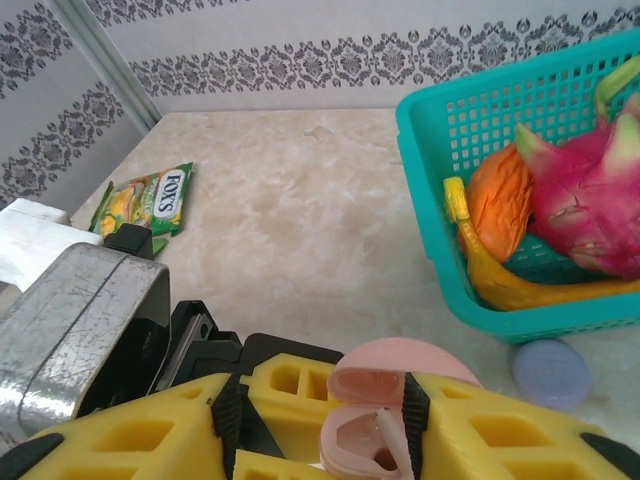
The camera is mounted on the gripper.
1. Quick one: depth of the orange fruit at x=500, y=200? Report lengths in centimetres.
Looks like 32.9 centimetres.
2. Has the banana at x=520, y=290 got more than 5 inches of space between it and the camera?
Yes.
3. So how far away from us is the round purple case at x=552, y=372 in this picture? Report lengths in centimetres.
The round purple case at x=552, y=372 sits about 27.7 centimetres away.
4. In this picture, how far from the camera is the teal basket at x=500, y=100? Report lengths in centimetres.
It's about 38.0 centimetres away.
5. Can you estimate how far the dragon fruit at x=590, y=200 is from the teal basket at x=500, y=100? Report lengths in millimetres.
Best guess: 151 millimetres.
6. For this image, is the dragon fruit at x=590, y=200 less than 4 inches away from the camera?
No.
